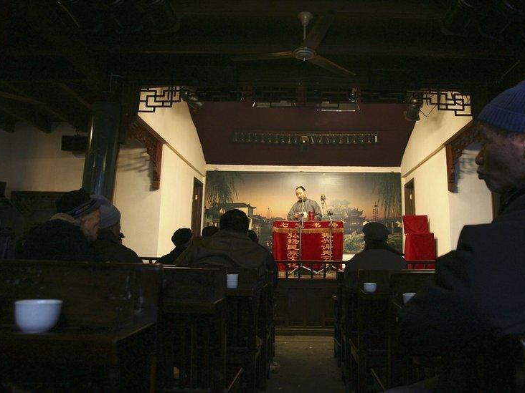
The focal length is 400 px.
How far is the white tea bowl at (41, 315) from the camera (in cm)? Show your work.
Edges: (13, 314), (60, 314)
True span ~ 11.9 cm
Span in pixels = 60 - 13 = 47 px
Depth = focal length * true span / span in pixels = 400 * 11.9 / 47 = 101.3 cm
